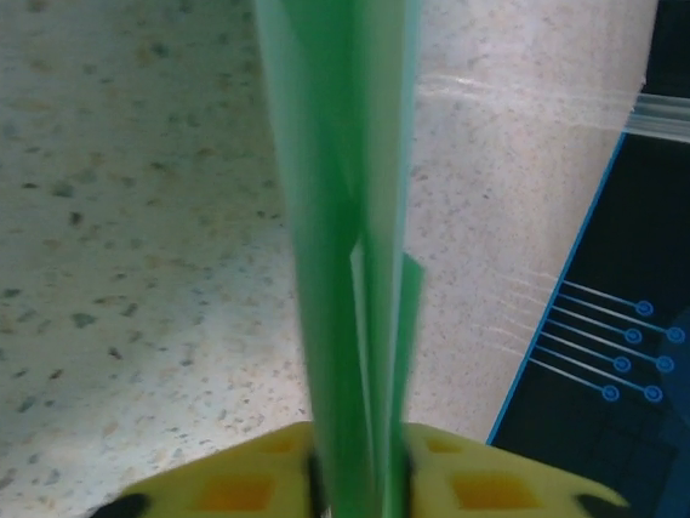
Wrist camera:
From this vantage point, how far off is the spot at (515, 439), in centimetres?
56.5cm
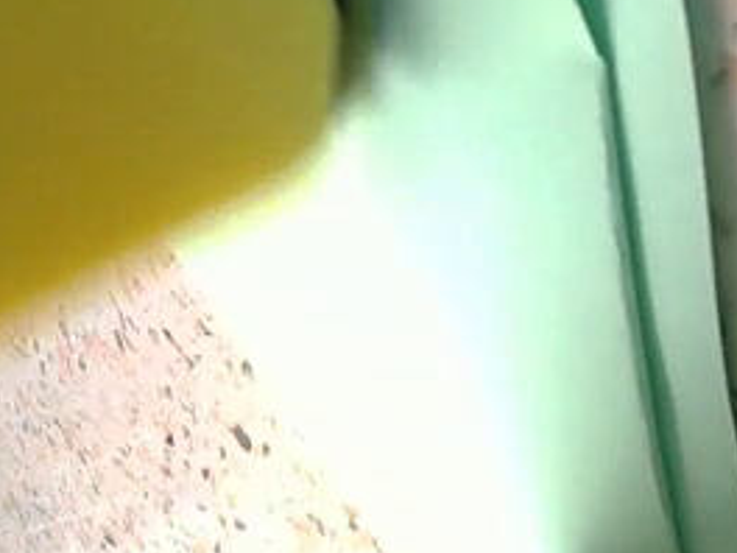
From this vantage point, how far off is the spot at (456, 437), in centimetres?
9.7cm
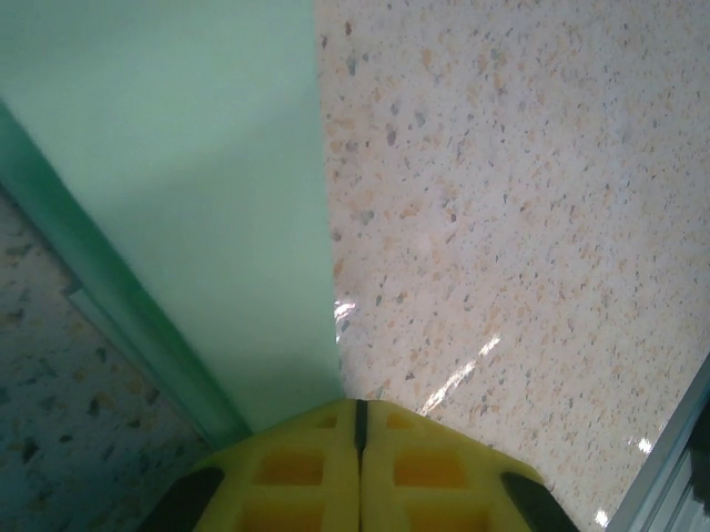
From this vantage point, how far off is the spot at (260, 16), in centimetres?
7.3cm
